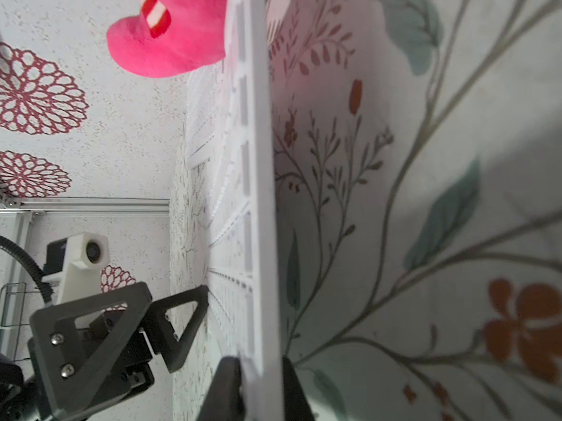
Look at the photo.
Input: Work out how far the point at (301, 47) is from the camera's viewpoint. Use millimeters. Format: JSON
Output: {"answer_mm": 133}
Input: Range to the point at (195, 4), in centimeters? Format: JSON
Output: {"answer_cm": 14.2}
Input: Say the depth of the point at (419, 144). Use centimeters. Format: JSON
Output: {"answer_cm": 7.8}
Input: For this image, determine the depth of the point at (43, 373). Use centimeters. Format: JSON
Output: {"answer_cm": 19.1}
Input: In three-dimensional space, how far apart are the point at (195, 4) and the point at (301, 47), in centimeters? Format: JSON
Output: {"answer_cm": 5.6}
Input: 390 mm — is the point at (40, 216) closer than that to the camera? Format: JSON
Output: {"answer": false}
